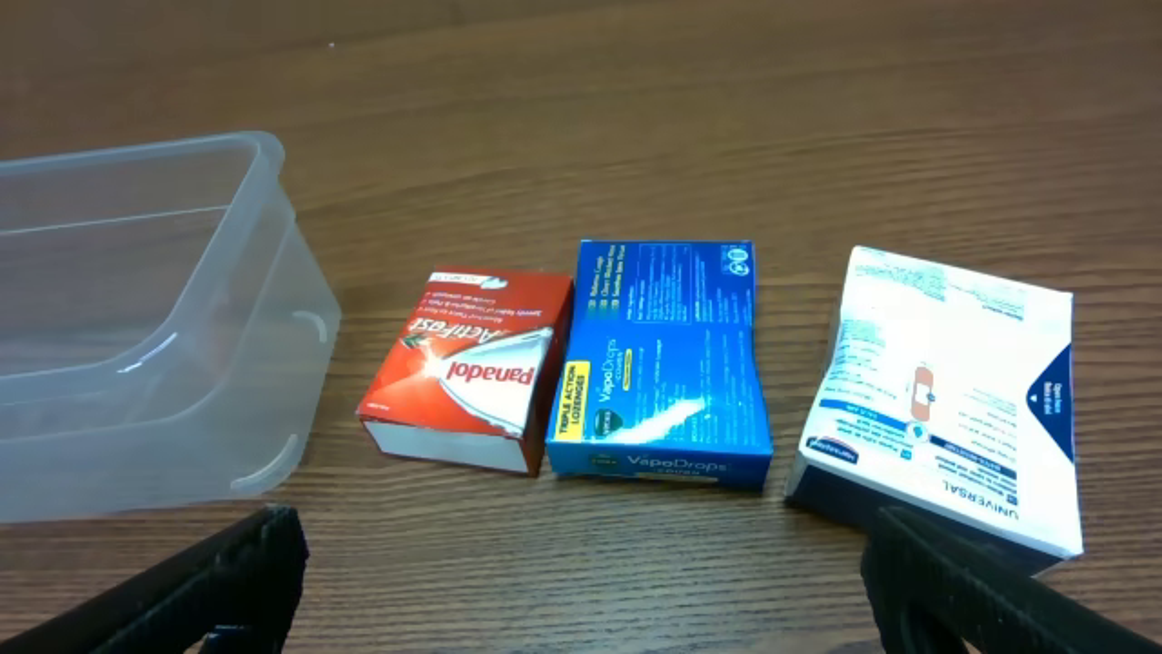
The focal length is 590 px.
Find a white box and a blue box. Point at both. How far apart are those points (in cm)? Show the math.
White box: pixel (950, 400), depth ≈ 19.7 cm
Blue box: pixel (661, 364), depth ≈ 22.9 cm
Gap across the image ≈ 9.3 cm
Depth gap = 22.9 - 19.7 = 3.2 cm
Distance = √(gap across the image² + depth gap²) = √(9.3² + 3.2²) = 9.8 cm
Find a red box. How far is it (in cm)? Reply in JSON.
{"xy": [469, 369], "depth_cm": 23.8}
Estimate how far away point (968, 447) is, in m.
0.186
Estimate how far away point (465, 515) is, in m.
0.231
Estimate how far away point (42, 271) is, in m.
0.291
